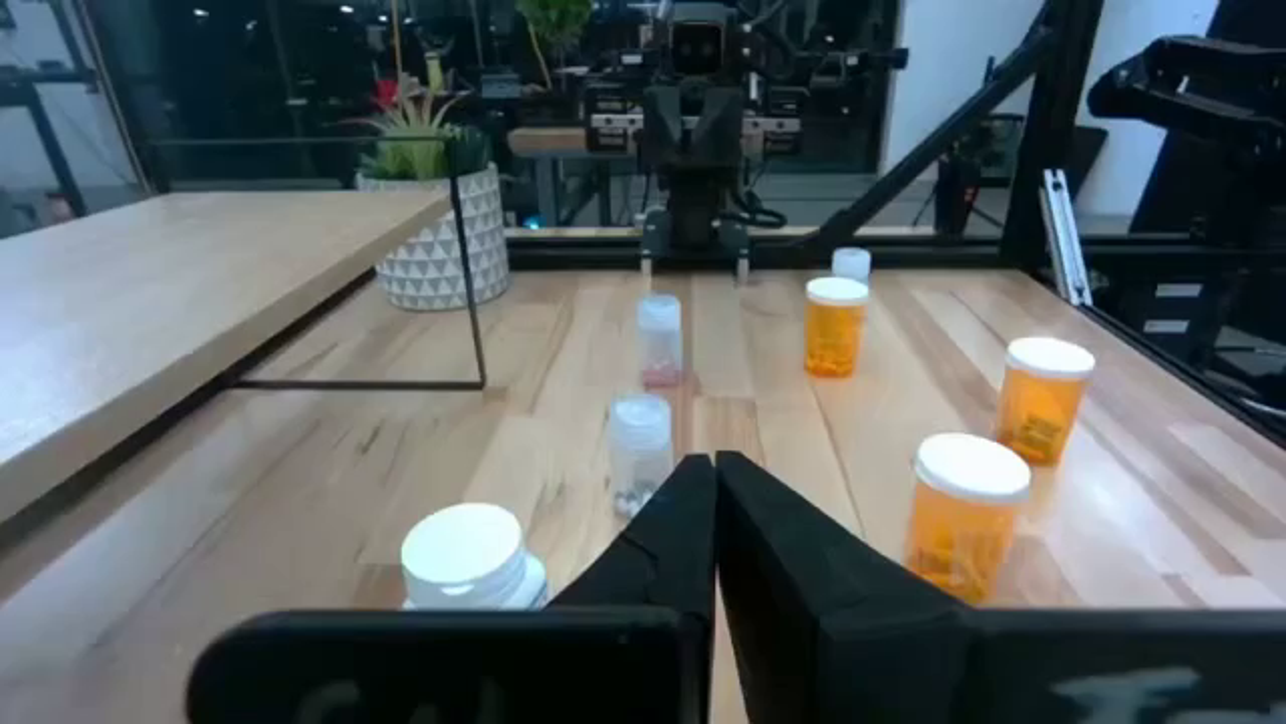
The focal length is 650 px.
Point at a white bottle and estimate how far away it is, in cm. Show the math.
Location: (639, 443)
Edges: (611, 455), (672, 455)
Apparent size = 672 − 611 = 61 px
Physical size ≈ 3.1 cm
Depth = focal length × physical size / apparent size = 650 × 3.1 / 61 = 33.0 cm
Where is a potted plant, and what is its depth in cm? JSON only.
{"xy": [422, 270], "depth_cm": 61.5}
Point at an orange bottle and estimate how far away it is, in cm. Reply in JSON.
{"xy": [971, 473], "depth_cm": 27.0}
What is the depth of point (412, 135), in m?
0.59
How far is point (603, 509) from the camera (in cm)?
36.3
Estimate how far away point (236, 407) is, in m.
0.47
